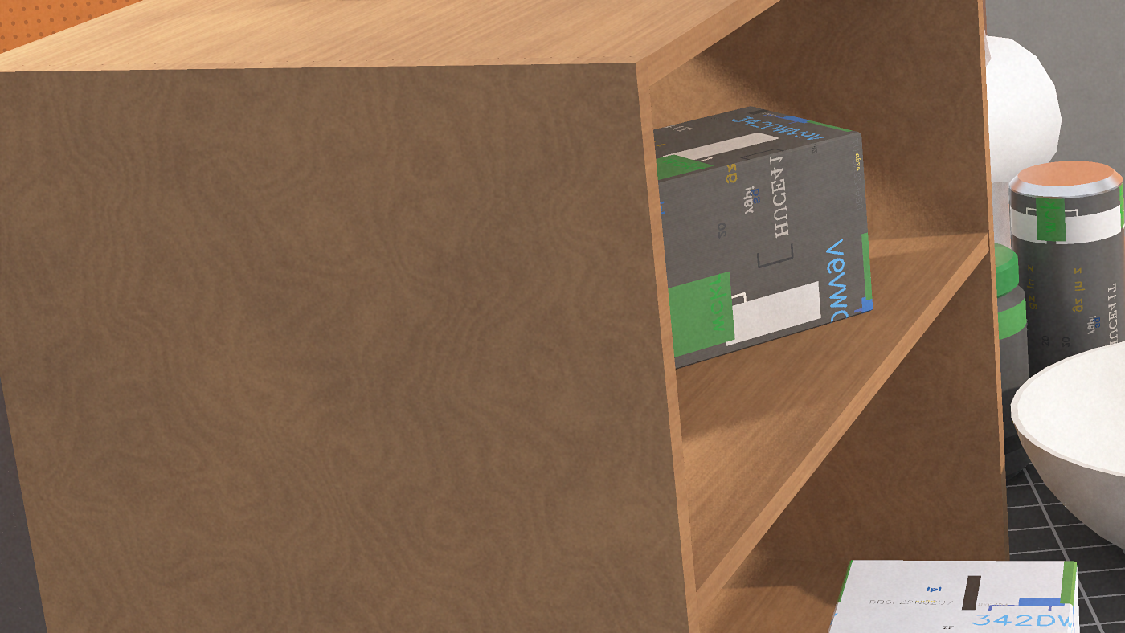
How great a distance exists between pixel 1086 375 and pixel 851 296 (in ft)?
0.858

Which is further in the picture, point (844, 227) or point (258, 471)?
point (844, 227)

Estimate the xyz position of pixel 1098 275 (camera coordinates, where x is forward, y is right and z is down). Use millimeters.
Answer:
(1123, 253, -20)

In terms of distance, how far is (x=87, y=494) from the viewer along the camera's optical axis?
2.381 ft

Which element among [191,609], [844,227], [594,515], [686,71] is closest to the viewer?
[594,515]

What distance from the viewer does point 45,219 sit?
0.698m

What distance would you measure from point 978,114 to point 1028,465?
254 millimetres

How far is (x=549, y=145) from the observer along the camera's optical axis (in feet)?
2.053

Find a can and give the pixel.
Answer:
(1069,258)

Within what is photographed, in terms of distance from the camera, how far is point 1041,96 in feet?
4.221

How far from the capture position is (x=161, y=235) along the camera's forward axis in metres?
0.684

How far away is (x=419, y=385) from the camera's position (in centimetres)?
66.6

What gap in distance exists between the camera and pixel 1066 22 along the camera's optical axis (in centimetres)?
345.2

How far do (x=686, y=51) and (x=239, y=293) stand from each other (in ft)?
0.479

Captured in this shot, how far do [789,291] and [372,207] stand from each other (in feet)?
0.814

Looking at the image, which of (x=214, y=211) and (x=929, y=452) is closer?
(x=214, y=211)

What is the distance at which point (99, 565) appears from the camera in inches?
28.86

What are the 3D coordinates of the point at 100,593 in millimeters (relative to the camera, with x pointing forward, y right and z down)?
(736, -143, 86)
